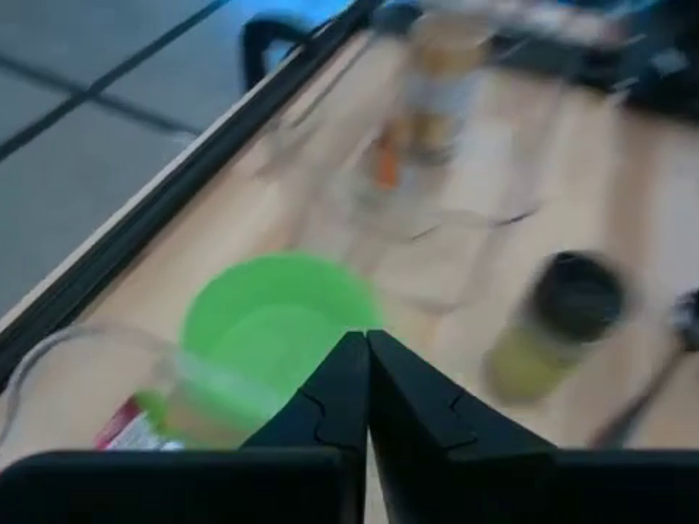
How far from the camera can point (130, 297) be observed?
1.114ft

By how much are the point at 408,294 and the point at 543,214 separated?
0.15m

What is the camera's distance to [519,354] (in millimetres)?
274

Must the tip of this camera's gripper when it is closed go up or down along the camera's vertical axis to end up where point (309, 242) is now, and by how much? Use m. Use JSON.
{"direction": "up", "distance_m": 0.036}

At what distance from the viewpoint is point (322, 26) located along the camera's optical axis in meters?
0.54

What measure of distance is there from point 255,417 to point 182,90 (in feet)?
7.03

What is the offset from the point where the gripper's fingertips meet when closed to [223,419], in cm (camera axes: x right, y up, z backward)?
(-7.1, -6.3, -13.4)

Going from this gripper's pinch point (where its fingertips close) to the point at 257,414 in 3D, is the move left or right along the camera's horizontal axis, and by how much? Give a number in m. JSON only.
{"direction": "left", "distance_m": 0.054}

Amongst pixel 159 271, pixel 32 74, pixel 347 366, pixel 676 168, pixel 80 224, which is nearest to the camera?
pixel 347 366

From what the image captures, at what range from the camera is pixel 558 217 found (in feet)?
1.36

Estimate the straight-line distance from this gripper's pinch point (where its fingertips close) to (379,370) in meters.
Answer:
0.02

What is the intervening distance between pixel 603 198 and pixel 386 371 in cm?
42.2

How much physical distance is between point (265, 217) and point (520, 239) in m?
0.21

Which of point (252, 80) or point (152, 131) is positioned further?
point (152, 131)

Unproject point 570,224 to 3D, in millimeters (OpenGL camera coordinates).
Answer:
(188, 32, -411)

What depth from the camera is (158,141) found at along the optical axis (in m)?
1.85

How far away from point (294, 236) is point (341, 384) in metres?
0.31

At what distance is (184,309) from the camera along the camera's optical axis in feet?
1.10

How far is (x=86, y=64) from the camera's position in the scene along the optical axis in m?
2.17

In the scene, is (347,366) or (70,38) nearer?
(347,366)

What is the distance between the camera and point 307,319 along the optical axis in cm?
33.1

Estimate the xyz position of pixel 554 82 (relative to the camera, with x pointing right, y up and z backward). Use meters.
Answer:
(0.233, 0.206, -0.551)

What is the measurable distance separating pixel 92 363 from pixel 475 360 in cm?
25.9

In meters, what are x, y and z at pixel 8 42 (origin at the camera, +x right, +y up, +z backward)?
(-1.699, 1.090, -2.254)

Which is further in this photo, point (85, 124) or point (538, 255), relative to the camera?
point (85, 124)

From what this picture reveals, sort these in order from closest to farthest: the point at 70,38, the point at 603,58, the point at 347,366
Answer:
the point at 347,366, the point at 603,58, the point at 70,38

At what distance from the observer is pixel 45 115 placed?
1917 millimetres
